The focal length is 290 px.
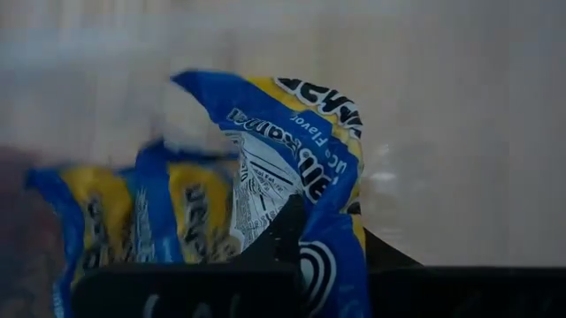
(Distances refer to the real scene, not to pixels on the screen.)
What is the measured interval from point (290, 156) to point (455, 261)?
0.623 ft

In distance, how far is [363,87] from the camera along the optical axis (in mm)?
245

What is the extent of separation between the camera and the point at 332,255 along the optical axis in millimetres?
66

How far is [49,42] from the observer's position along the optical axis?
291mm

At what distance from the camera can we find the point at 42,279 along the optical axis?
26.3 cm

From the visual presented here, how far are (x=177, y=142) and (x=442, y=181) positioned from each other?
22.9cm

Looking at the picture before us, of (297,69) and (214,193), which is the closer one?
(214,193)

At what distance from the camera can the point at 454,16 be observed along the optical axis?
0.241 metres

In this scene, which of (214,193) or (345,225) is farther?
(214,193)

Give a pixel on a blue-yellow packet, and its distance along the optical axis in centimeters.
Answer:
(292,168), 11.0 centimeters

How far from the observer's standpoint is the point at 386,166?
23.6 cm

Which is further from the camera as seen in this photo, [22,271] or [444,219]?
[22,271]

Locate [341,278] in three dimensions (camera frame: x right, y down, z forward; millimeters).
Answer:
(13, 26, 64)

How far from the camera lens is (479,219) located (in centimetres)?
22.2

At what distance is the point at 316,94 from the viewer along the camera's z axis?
0.115 meters

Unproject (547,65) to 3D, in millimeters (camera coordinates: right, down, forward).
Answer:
(211, -77, 227)

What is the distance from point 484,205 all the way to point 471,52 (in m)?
0.126

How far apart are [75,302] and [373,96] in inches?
9.54
